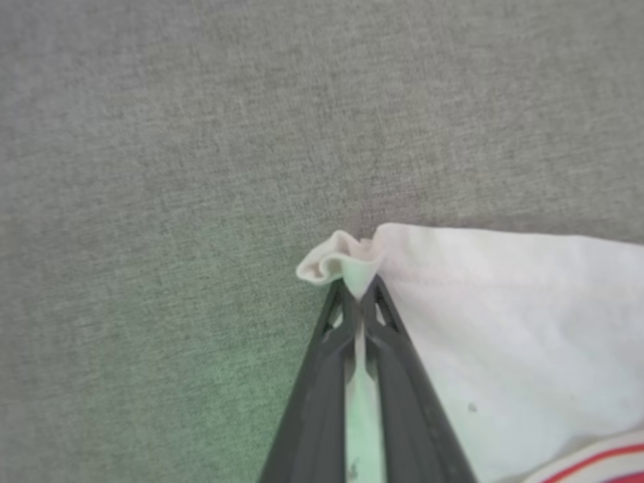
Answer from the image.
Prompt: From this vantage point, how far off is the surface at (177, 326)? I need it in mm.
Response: That's 119 millimeters.

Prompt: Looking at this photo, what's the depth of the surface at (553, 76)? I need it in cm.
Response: Roughly 11.3 centimeters.

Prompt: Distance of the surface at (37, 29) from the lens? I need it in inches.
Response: 4.5 inches from the camera.

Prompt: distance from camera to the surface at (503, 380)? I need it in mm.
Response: 107 millimeters, roughly.

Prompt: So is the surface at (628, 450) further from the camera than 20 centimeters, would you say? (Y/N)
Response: N

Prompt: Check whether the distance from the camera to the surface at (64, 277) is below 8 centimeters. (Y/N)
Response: N

